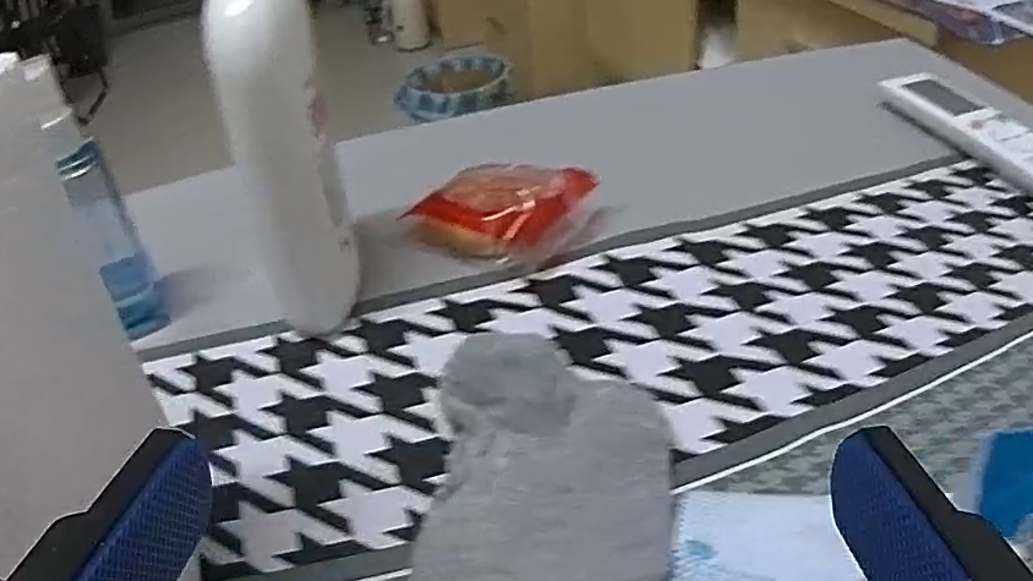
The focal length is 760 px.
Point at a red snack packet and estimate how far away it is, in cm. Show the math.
Location: (502, 208)
Endpoints: (408, 211), (581, 211)
Size in the image = 581 − 408 = 173 px
Actual size ≈ 7.9 cm
Distance from the camera = focal length × actual size ÷ size in the image = 760 × 7.9 ÷ 173 = 34.7 cm
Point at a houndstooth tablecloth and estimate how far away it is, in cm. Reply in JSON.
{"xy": [759, 318], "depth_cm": 28.5}
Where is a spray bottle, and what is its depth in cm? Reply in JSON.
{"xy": [110, 233], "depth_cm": 28.8}
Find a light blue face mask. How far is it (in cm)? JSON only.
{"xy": [759, 569], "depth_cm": 17.9}
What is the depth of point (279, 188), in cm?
25.9
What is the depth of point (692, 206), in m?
0.356
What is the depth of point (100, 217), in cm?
28.1
